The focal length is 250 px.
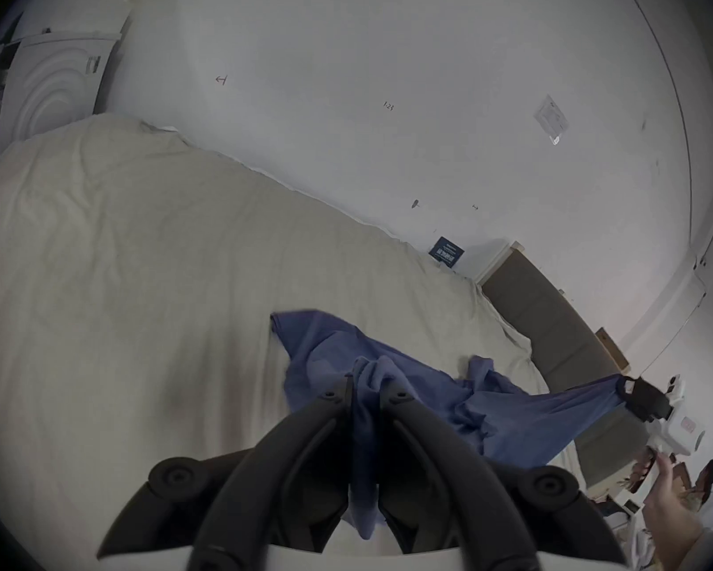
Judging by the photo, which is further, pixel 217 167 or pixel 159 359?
pixel 217 167

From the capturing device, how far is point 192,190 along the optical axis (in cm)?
50.3

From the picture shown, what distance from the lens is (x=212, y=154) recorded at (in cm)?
70.7

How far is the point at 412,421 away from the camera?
2.98 inches

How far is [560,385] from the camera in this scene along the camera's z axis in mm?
669

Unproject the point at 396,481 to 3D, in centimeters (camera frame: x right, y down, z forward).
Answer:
(1.3, 7.2, 7.3)

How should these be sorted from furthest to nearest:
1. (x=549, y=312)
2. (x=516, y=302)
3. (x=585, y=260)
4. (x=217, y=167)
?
(x=585, y=260), (x=516, y=302), (x=549, y=312), (x=217, y=167)

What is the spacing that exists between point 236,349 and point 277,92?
911mm

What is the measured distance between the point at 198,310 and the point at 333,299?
0.887ft

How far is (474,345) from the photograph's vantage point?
2.336ft

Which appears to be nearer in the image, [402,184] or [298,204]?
[298,204]

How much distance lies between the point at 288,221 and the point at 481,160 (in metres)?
0.89

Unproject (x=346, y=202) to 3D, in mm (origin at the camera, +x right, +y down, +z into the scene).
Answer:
(-46, -352, 1032)

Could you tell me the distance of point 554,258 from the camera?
52.21 inches

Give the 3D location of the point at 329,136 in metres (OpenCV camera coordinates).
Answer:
(-0.111, -0.571, 0.855)

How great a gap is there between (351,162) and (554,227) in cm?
126.0

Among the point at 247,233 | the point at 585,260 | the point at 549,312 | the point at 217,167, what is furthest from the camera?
the point at 585,260

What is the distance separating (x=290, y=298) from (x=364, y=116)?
30.48 inches

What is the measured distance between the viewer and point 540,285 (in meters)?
0.93

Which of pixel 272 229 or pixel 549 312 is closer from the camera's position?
pixel 272 229

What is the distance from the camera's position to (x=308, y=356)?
35.6 centimetres

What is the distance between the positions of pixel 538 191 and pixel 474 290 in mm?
670

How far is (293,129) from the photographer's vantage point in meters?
0.82
